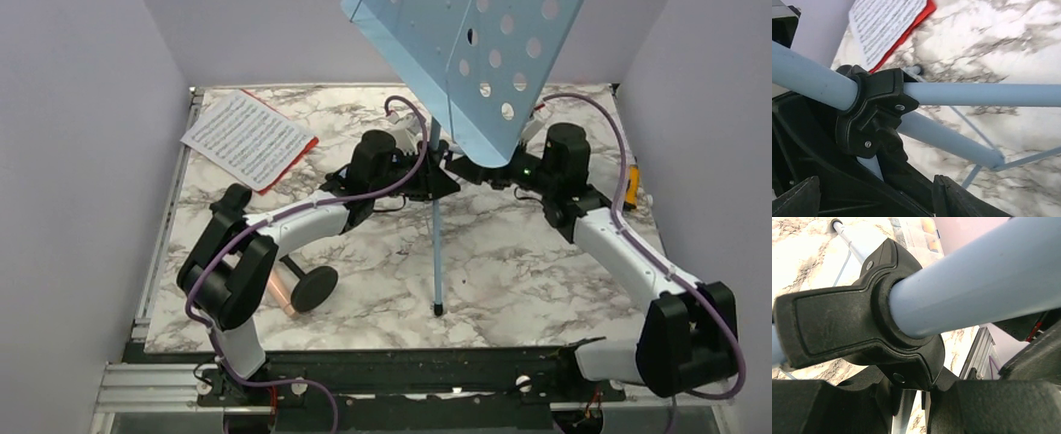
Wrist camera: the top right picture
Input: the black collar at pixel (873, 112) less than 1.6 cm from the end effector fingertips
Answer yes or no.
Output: no
